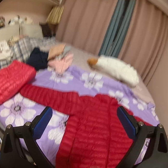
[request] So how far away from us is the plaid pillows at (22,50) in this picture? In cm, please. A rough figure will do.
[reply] 57 cm
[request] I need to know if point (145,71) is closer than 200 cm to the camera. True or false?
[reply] true
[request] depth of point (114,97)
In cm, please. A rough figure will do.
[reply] 66 cm
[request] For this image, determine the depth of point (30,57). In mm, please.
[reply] 653 mm
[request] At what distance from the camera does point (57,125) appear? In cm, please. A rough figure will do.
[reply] 33 cm
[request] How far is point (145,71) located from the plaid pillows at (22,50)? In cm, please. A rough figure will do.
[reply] 202 cm
